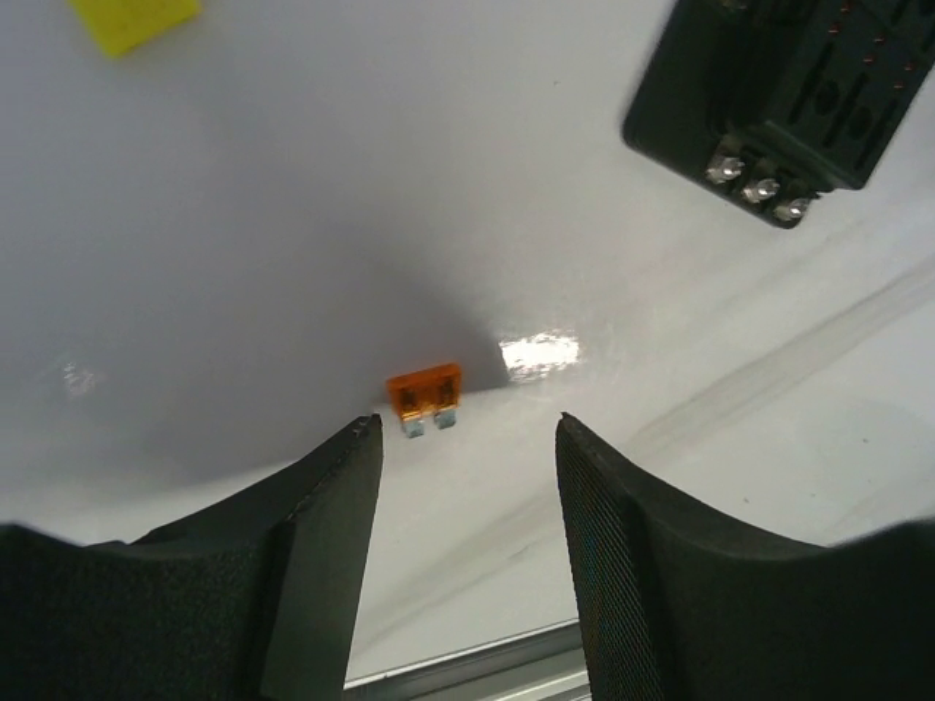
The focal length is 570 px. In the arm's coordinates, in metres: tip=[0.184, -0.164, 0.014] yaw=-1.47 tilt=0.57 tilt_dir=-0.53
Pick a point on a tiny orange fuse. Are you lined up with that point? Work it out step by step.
Tiny orange fuse: at (427, 393)
Where the gripper would land: (440, 416)
Gap right in the picture: about -0.002 m
Gap up in the picture: about 0.007 m
Picture right, in the arm's axes = (cos(yaw), sin(yaw)) = (cos(-1.47), sin(-1.47)) = (0.101, -0.995)
Picture up, in the arm's axes = (-sin(yaw), cos(yaw)) = (0.995, 0.101)
Move = gap right * picture right + gap up * picture up = -0.002 * (0.101, -0.995) + 0.007 * (0.995, 0.101) = (0.007, 0.003) m
Goal = tip + move = (0.184, -0.164) + (0.007, 0.003) = (0.191, -0.161) m
Distance to move = sqrt(0.007^2 + 0.003^2) = 0.008 m
Lined up (within 0.02 m)? 0.008 < 0.02, so yes
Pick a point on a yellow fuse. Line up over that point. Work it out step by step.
Yellow fuse: at (121, 25)
Where the gripper would land: (440, 416)
Gap right in the picture: about -0.055 m
Gap up in the picture: about 0.089 m
Picture right, in the arm's axes = (cos(yaw), sin(yaw)) = (cos(-1.47), sin(-1.47)) = (0.101, -0.995)
Picture up, in the arm's axes = (-sin(yaw), cos(yaw)) = (0.995, 0.101)
Move = gap right * picture right + gap up * picture up = -0.055 * (0.101, -0.995) + 0.089 * (0.995, 0.101) = (0.083, 0.064) m
Goal = tip + move = (0.184, -0.164) + (0.083, 0.064) = (0.267, -0.100) m
Distance to move = sqrt(0.083^2 + 0.064^2) = 0.105 m
Lined up to begin with (within 0.02 m)? 0.105 >= 0.02, so no
